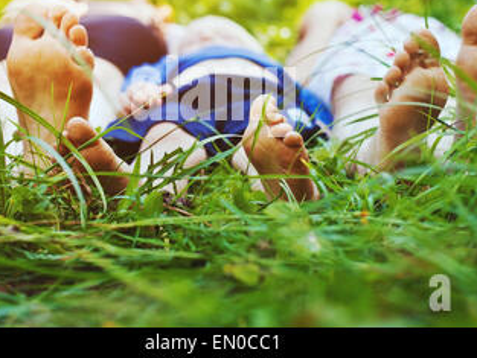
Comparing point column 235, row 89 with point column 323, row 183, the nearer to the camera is point column 323, row 183.
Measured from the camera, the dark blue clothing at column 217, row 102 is 1299mm away.
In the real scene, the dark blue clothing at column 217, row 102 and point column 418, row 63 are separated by 364mm, point to point.
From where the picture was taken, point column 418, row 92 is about 1031mm away.
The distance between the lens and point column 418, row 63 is 1054mm.
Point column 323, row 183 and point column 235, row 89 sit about 318mm from each other.
